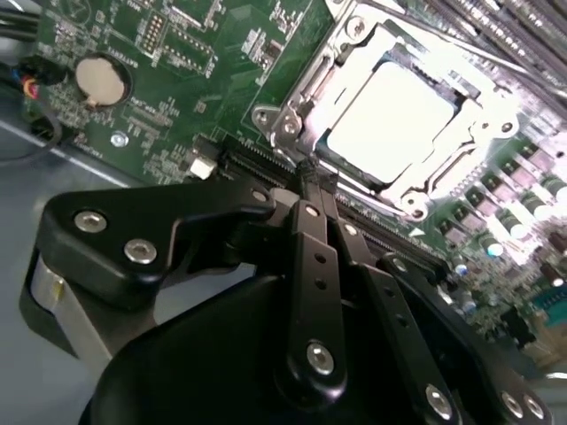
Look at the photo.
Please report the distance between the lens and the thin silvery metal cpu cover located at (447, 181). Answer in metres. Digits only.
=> 0.170
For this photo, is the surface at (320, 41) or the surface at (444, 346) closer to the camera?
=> surface at (444, 346)
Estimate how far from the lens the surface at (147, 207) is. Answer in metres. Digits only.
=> 0.085
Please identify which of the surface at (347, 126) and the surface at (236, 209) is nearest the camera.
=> surface at (236, 209)
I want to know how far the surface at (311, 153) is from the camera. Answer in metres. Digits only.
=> 0.160
